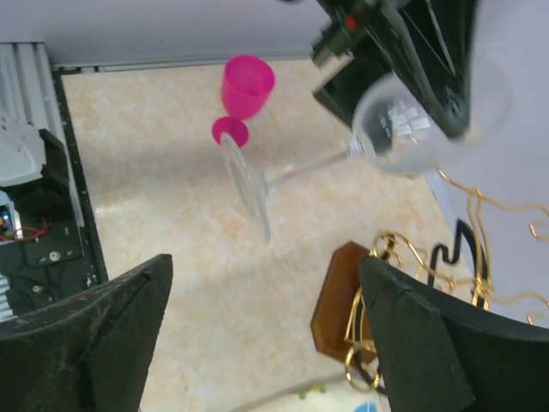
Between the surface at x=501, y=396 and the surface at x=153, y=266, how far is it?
4.2 inches.
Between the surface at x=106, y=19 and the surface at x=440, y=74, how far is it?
25.1 inches.
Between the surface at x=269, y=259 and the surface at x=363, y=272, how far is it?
18.5 inches.
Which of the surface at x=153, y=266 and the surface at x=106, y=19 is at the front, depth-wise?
The surface at x=153, y=266.
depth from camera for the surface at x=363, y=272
5.5 inches.
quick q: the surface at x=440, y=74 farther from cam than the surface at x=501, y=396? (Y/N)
Y.
